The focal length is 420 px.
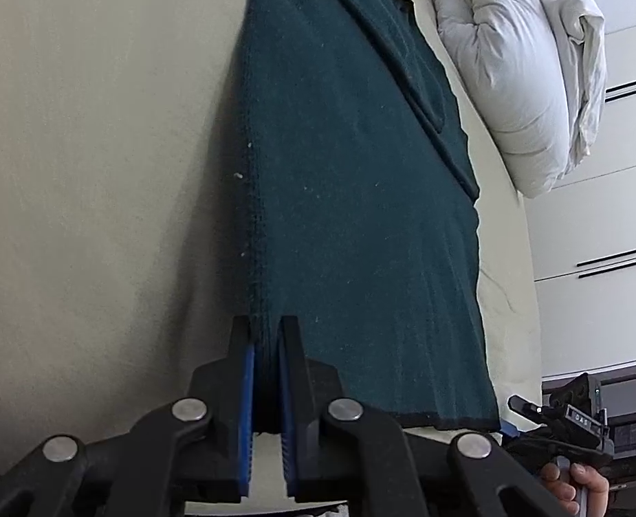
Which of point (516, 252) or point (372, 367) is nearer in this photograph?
point (372, 367)

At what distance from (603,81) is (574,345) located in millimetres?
1350

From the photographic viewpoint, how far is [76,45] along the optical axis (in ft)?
0.375

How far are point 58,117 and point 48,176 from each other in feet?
0.067

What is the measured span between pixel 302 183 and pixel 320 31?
13.1 centimetres

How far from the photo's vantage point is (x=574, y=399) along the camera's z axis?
50.4 cm

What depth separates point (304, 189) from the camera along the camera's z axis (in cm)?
20.9

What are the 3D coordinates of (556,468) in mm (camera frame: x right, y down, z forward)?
(323, 282, 443)

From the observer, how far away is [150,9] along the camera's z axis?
0.473 feet

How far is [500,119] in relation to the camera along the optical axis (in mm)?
830

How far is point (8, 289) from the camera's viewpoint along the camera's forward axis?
0.299 ft

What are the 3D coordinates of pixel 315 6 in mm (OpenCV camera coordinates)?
(3, -178, 262)

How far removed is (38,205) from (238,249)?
83mm

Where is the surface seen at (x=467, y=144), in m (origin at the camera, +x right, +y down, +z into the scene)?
(0.237, -0.170, 0.610)

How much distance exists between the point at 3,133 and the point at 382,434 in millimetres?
124

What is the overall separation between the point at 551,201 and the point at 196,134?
214.9 centimetres

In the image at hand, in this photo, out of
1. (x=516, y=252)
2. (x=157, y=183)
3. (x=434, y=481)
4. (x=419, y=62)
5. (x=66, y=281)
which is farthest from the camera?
(x=516, y=252)

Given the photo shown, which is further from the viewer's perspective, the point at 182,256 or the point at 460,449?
the point at 182,256

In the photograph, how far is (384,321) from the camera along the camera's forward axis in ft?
0.881

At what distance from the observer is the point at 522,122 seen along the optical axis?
81.8cm

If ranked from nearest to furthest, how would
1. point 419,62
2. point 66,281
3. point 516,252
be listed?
point 66,281 < point 419,62 < point 516,252

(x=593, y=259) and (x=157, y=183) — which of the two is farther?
(x=593, y=259)

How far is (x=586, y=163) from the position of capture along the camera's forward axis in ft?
5.998
